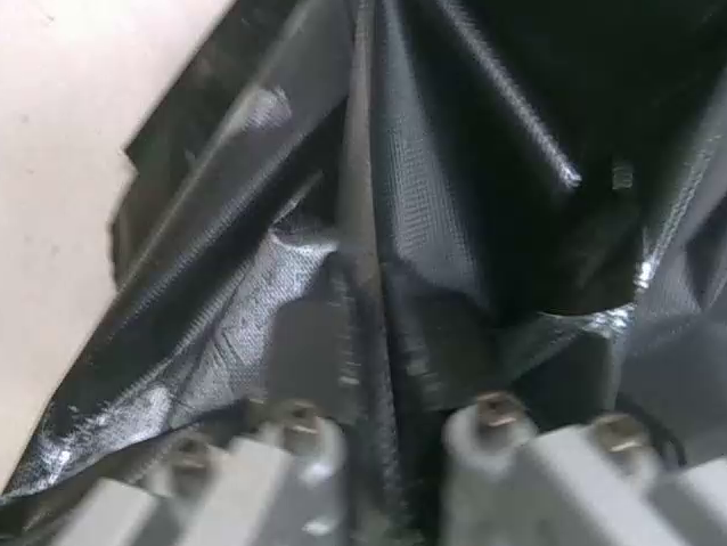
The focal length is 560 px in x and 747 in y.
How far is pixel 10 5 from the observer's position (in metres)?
0.421

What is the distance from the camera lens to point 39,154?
441mm

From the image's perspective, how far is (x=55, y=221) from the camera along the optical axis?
44.8 cm

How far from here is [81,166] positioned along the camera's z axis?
427 millimetres

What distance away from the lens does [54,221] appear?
0.449 meters

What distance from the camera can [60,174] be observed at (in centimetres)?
43.6

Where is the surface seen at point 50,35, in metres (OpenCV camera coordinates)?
(-0.246, -0.140, 0.412)

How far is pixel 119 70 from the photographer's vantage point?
0.395 metres

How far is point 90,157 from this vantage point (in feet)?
1.381

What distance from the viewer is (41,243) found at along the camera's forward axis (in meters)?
0.460

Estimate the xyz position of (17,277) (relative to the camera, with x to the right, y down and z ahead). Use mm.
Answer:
(-318, 3, 479)
